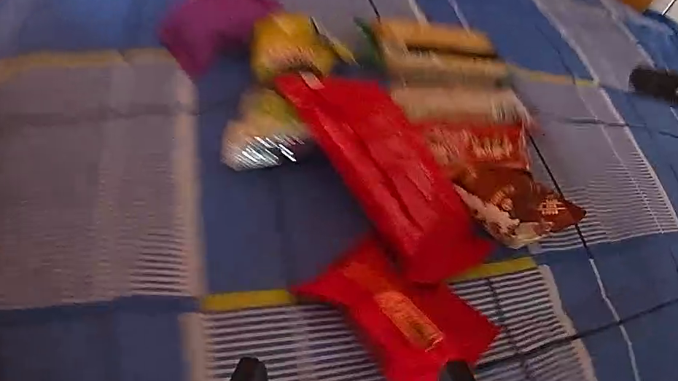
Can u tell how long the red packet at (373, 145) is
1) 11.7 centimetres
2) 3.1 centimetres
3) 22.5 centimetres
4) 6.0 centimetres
1
